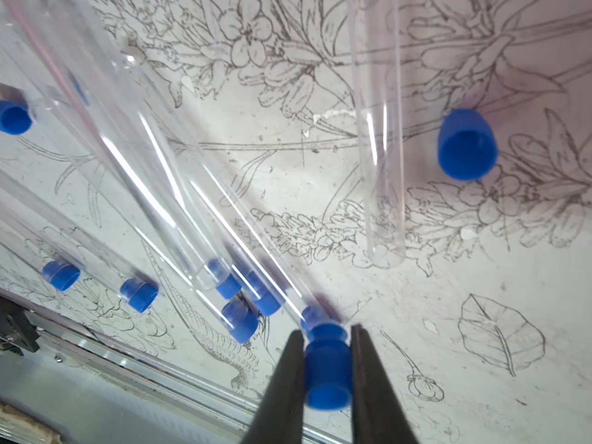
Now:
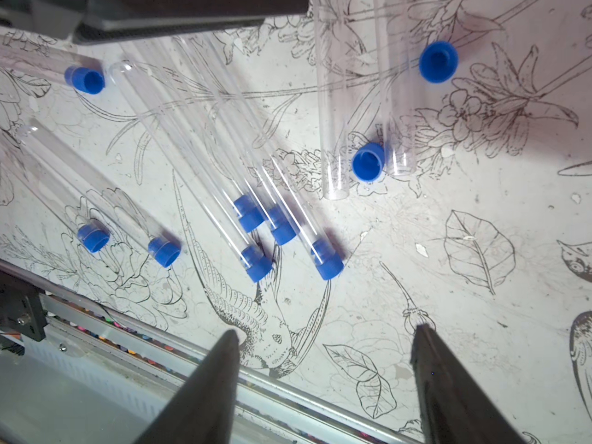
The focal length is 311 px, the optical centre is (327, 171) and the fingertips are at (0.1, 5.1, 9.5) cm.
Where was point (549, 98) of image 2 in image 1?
out of view
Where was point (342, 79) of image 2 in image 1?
[330, 137]
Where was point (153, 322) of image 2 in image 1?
[142, 348]
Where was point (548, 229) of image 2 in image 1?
[591, 326]
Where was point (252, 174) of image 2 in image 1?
[224, 233]
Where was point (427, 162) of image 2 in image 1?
[442, 242]
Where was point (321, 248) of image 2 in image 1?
[311, 316]
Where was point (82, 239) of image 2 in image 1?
[49, 278]
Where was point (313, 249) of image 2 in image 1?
[302, 317]
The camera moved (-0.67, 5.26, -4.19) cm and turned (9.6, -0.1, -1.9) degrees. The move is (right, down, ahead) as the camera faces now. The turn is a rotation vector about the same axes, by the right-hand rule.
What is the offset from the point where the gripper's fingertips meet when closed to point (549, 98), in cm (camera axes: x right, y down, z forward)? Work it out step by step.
Same point in image 1: out of view, so can't triangulate
Depth by eye ≈ 13.5 cm
Right of the camera ≈ 9.7 cm
Down from the camera ≈ -3.0 cm
From the fingertips = (right, down, depth) − fingertips = (9.7, -3.0, 13.5) − (0.1, 5.1, 9.5) = (9.6, -8.1, 4.0) cm
Between the fingers? no
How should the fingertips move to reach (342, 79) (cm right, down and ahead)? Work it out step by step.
Same point in image 1: (330, 137)
Lens distortion: small
With the camera's turn undone = (330, 137) rotated by (-9.6, 0.1, 1.9) degrees = (331, 189)
Shift in y = 189 − 79 = 110 px
Pixels from centre = 189 − 171 = 18 px
Depth = (focal length × move down − pixels from centre × move ahead) / shift = (311 × 5.26 − 18 × (-4.19)) / 110 = (1635.86 − (-75.42)) / 110 = 1711.28 / 110 = 15.6 cm
Right of the camera ≈ 0.8 cm
Down from the camera ≈ -4.3 cm
From the fingertips = (right, down, depth) − fingertips = (0.8, -4.3, 15.6) − (0.1, 5.1, 9.5) = (0.7, -9.4, 6.1) cm
Between the fingers? no
